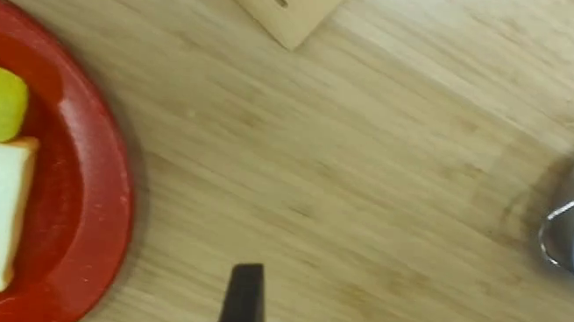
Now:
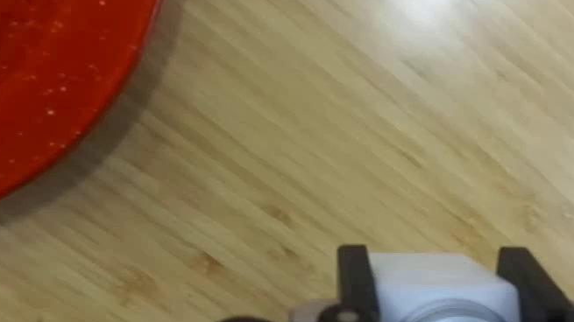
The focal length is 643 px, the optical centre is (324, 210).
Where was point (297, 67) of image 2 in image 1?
[226, 223]
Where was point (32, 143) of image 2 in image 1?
[78, 295]
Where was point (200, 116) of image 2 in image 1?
[173, 258]
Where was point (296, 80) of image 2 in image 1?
[227, 230]
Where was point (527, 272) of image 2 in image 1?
on the gripper
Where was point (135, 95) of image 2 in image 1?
[132, 253]
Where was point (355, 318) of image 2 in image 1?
on the gripper
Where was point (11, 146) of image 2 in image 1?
[67, 298]
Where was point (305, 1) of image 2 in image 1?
[223, 186]
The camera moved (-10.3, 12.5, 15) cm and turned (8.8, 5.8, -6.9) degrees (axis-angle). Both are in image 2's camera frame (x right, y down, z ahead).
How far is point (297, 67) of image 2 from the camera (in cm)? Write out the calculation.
Match in image 1: (226, 223)
Lens distortion: small
Corrected for the turn = (226, 223) rotated by (-8.8, -5.8, 6.9) degrees = (149, 308)
Shift in y = 308 - 67 = 241 px
Pixels from centre = 308 - 210 = 98 px
Depth = (focal length · move down - pixels from centre · move ahead) / shift = (643 · 12.5 - 98 · 15) / 241 = (8037.5 - 1470) / 241 = 6567.5 / 241 = 27.3 cm
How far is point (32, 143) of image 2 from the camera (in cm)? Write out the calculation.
Match in image 1: (78, 295)
Lens distortion: small
Corrected for the turn = (78, 295) rotated by (-8.8, -5.8, 6.9) degrees = (-24, 368)
Shift in y = 368 - 143 = 225 px
Pixels from centre = 368 - 210 = 158 px
Depth = (focal length · move down - pixels from centre · move ahead) / shift = (643 · 12.5 - 158 · 15) / 225 = (8037.5 - 2370) / 225 = 5667.5 / 225 = 25.2 cm
